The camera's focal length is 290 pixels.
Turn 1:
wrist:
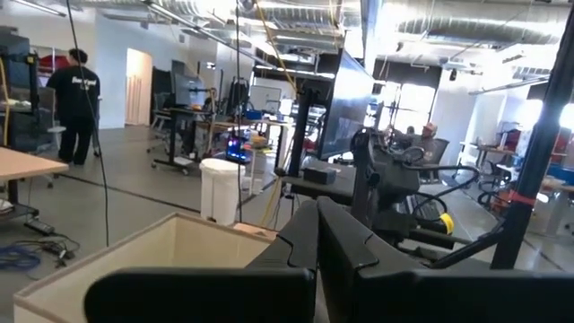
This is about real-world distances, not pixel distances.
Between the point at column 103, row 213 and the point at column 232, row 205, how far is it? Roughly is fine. 4 ft
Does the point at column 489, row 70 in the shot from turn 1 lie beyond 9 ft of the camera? yep
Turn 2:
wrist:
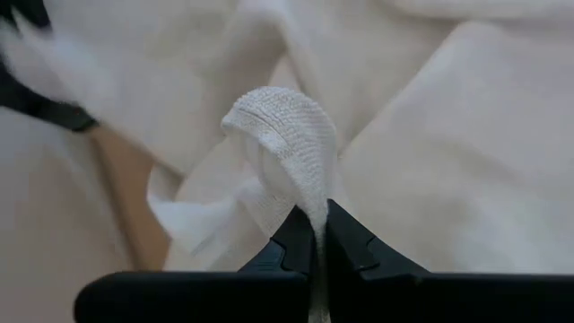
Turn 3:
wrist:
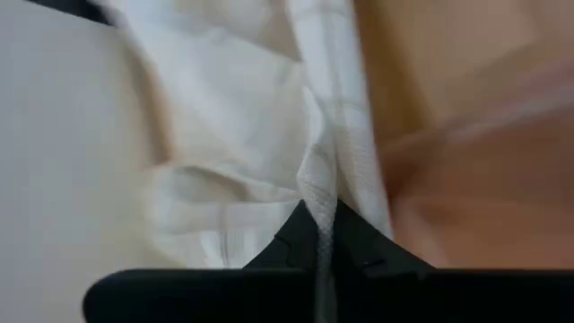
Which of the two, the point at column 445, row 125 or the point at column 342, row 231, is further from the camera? the point at column 445, row 125
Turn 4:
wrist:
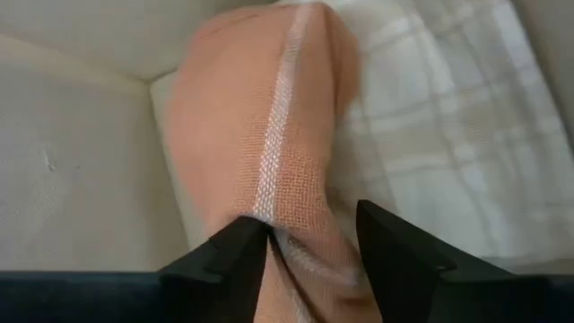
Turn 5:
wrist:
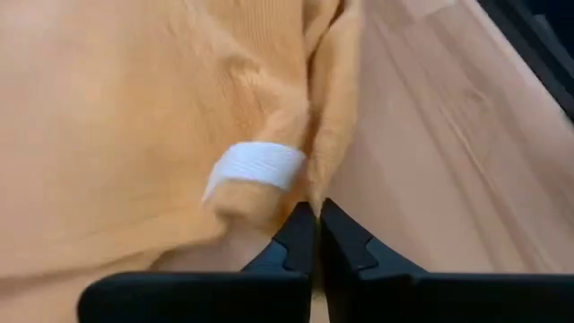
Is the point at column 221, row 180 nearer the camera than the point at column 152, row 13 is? yep
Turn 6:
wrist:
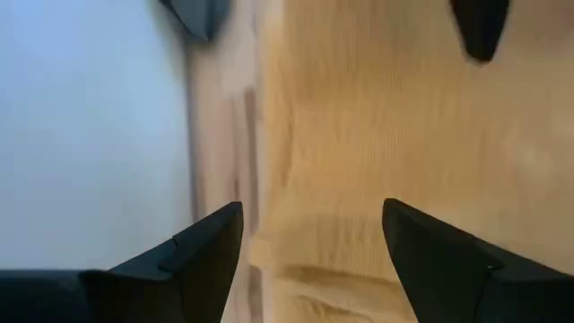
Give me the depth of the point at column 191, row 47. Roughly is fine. 1 ft
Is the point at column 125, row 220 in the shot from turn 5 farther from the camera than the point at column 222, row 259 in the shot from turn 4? yep
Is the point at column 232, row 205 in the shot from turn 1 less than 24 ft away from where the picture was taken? yep
